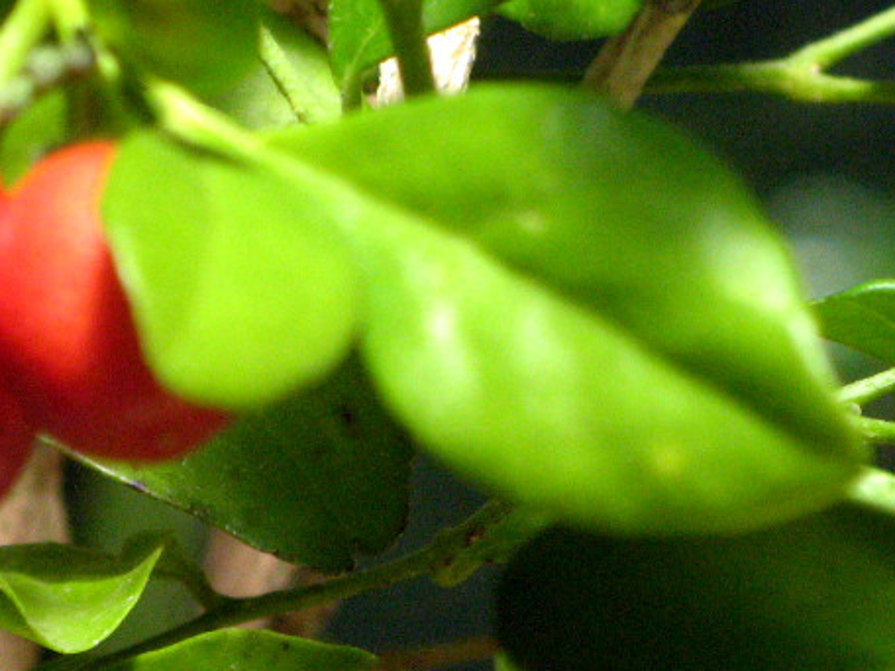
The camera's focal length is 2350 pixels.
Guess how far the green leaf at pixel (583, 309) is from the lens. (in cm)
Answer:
8.9 centimeters
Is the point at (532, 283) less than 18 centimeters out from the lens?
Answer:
yep
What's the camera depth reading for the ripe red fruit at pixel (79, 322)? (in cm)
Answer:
9.1 centimeters
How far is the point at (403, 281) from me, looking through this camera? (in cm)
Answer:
9.1 centimeters
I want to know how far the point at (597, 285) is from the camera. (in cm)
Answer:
8.9 centimeters
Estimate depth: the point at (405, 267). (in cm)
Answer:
9.2 centimeters
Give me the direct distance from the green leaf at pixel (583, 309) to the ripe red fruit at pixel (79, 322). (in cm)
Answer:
1.9 centimeters
